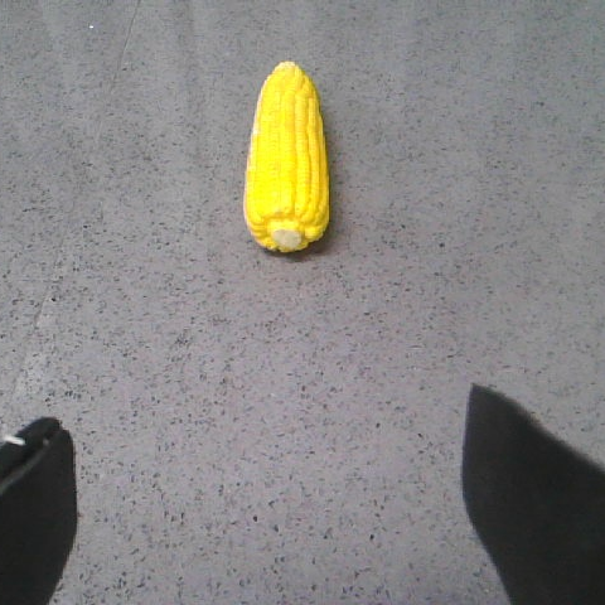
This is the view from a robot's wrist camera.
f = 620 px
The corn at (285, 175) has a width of 0.048 metres.
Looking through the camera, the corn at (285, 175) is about 0.362 metres away.
